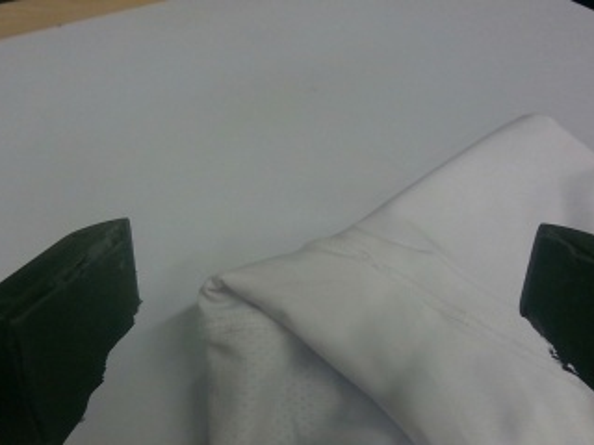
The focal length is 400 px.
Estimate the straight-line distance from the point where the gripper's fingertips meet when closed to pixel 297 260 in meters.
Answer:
0.038

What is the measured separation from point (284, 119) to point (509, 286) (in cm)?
14.1

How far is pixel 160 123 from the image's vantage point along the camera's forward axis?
216 mm

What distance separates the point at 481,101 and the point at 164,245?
8.43 inches

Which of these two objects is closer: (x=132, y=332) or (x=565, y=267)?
(x=565, y=267)

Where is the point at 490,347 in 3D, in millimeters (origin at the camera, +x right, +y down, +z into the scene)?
(71, 46, 148)

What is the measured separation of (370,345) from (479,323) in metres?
0.046

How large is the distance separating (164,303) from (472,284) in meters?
0.123

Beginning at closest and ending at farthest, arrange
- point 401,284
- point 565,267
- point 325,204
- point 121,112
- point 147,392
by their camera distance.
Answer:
point 565,267 → point 147,392 → point 401,284 → point 325,204 → point 121,112

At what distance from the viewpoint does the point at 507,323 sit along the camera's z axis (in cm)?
15.5

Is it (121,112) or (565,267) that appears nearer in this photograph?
(565,267)

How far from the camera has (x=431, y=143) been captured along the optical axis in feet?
0.742

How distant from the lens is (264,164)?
0.204 meters

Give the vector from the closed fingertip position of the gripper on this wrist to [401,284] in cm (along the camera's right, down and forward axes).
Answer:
(3.4, 1.7, 4.8)

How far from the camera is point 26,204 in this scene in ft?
0.575

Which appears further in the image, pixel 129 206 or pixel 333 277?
pixel 129 206

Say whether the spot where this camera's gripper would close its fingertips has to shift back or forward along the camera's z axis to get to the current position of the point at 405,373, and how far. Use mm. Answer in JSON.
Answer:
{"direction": "forward", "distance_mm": 28}

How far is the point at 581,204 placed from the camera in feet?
0.668

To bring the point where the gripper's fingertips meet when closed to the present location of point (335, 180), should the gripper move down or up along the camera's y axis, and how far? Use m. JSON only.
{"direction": "up", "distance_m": 0.028}

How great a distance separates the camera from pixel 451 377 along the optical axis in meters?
0.142

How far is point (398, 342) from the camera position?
14.7cm

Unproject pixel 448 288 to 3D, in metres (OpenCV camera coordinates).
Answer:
(0.061, 0.026, 0.163)

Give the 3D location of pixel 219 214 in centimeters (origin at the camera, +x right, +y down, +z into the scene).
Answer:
(-3.5, -0.4, 18.2)

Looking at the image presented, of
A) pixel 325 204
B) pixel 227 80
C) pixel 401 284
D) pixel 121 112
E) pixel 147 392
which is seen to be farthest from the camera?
pixel 227 80

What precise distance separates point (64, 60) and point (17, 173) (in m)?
0.097

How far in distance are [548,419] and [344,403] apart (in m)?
0.068

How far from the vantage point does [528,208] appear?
0.648 feet
